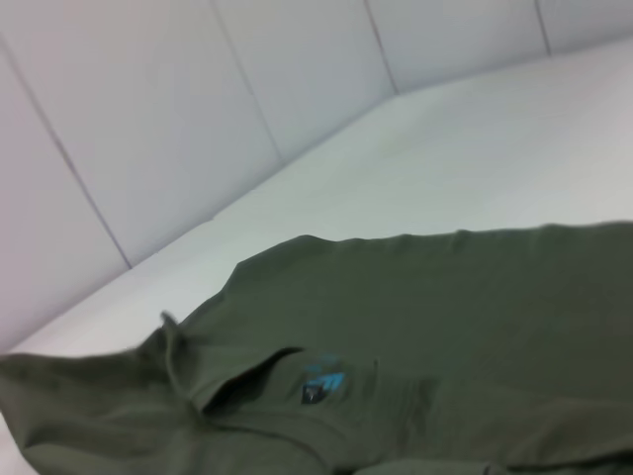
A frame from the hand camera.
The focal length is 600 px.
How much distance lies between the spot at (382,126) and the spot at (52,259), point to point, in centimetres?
about 64.8 centimeters
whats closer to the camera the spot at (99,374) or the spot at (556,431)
the spot at (556,431)
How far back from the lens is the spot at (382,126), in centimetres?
about 118.9 centimeters
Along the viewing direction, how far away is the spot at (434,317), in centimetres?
about 46.9 centimeters
